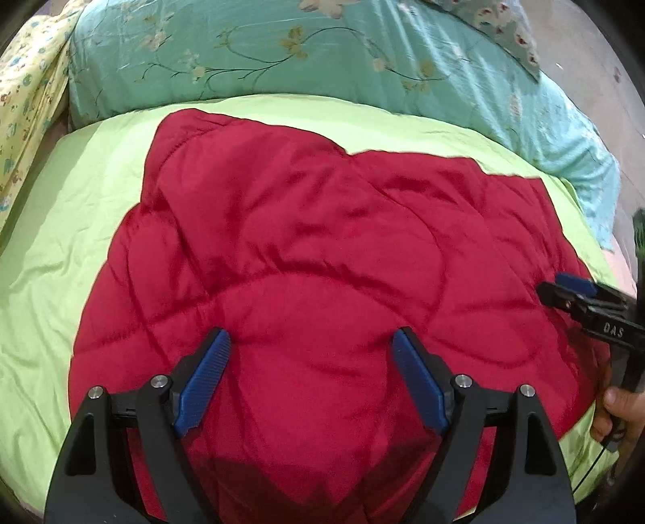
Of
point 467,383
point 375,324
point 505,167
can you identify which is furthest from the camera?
point 505,167

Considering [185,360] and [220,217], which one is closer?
[185,360]

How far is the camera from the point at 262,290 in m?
0.115

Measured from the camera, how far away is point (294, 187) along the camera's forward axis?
13.5cm

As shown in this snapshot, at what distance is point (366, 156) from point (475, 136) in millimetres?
434

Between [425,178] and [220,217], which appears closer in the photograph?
[220,217]

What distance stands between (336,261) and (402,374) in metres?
0.061

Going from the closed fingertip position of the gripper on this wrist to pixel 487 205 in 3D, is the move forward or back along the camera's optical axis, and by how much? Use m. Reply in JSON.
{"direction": "forward", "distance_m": 0.041}

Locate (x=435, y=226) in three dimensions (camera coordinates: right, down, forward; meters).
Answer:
(0.082, -0.024, 0.147)

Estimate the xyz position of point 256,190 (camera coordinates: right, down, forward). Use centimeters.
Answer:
(-3.0, -4.0, 13.1)

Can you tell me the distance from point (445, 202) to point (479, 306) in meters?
0.090

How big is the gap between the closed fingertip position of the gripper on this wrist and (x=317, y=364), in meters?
0.030

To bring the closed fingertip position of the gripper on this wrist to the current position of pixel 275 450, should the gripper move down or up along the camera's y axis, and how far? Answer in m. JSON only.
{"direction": "down", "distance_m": 0.041}

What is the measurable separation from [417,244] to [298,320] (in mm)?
80

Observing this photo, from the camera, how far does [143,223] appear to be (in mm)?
122

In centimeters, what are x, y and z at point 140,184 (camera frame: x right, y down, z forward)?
(-21.8, -10.2, 25.3)

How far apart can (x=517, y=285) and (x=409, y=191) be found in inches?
4.12

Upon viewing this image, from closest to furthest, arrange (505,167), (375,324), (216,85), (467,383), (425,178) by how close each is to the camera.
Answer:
(467,383), (375,324), (425,178), (216,85), (505,167)

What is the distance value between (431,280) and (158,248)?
0.143 m

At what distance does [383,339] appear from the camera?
106 millimetres

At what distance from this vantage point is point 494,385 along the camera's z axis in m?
0.089

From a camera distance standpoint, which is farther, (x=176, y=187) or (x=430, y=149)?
(x=430, y=149)

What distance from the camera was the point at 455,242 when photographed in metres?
0.138

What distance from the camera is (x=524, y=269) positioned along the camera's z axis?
130 mm

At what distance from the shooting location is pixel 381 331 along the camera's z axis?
106 millimetres

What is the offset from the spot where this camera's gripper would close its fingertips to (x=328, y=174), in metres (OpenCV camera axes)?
(0.011, -0.089, 0.014)

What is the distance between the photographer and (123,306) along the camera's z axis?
97 millimetres
